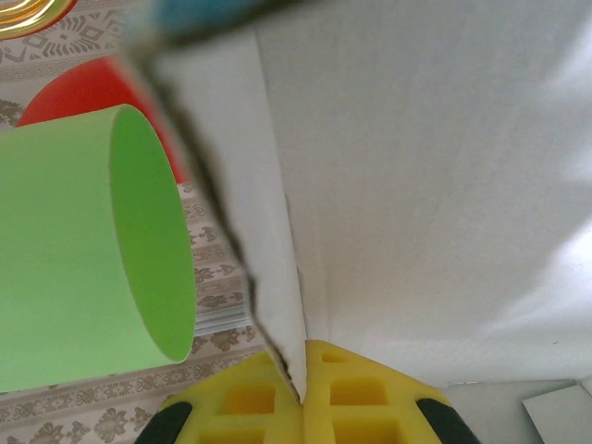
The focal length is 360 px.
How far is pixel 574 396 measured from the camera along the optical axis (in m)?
0.187

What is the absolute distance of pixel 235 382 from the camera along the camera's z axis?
0.070m

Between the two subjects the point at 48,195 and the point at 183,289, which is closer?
the point at 48,195

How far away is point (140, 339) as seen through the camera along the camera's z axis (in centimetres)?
9.3

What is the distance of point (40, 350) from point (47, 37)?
32.6 cm

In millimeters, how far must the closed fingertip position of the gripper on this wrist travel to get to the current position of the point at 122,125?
81

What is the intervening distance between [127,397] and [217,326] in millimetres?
253

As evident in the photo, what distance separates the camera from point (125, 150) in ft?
0.329

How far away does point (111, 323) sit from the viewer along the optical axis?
8.8cm

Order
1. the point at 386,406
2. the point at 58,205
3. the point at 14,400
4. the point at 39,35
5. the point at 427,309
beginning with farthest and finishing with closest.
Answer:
the point at 14,400
the point at 39,35
the point at 427,309
the point at 58,205
the point at 386,406

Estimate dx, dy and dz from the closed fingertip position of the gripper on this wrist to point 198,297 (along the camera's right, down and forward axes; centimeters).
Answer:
(-22.7, 13.4, 71.7)

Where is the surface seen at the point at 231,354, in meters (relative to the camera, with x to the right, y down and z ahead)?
(-0.162, 0.321, 0.869)

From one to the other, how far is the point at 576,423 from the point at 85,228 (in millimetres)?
238

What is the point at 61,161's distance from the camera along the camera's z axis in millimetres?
87

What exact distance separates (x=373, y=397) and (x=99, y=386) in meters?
0.968

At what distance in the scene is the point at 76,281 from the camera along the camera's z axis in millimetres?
83

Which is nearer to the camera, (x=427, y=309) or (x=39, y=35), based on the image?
(x=427, y=309)

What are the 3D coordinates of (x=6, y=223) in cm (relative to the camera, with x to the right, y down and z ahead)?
(-6.7, 0.0, 8.2)

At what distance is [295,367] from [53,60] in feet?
1.244

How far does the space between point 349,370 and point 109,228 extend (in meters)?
0.062

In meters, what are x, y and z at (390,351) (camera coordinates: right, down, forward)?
(0.042, 0.060, 0.165)

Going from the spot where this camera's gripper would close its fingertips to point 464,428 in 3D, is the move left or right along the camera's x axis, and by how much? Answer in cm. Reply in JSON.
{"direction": "right", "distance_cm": 2.4}

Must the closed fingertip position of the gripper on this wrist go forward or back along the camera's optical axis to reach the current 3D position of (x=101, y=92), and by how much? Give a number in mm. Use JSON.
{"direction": "forward", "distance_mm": 92}

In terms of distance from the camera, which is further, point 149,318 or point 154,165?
point 154,165

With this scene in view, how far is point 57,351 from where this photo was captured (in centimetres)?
9.1

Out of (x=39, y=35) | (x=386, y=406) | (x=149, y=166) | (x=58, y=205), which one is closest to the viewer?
(x=386, y=406)

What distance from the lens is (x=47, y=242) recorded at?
82 mm
